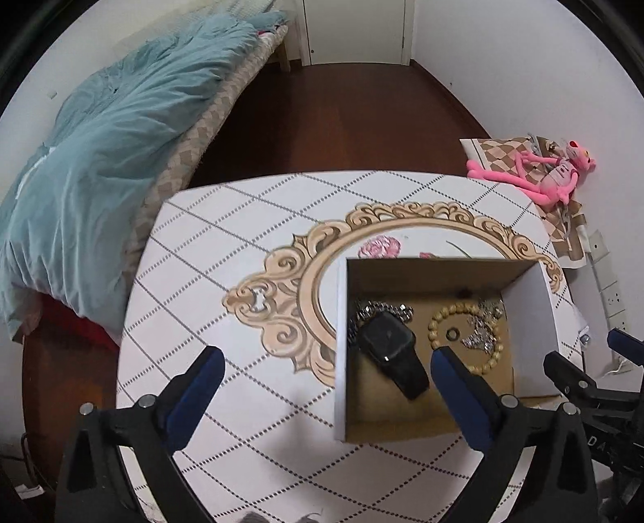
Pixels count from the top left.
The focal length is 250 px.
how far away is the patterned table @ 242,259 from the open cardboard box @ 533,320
About 29.7 cm, straight-line.

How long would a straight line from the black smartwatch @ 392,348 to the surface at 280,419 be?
11.6 cm

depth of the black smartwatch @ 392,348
It's roughly 16.0 cm from the lens.

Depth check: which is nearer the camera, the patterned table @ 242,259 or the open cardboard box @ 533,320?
Going with the open cardboard box.

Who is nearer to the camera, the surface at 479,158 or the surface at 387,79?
The surface at 479,158, I think.

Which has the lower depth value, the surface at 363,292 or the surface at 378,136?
The surface at 363,292 is nearer.

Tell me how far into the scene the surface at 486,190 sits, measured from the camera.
I'd estimate 28.8 cm.

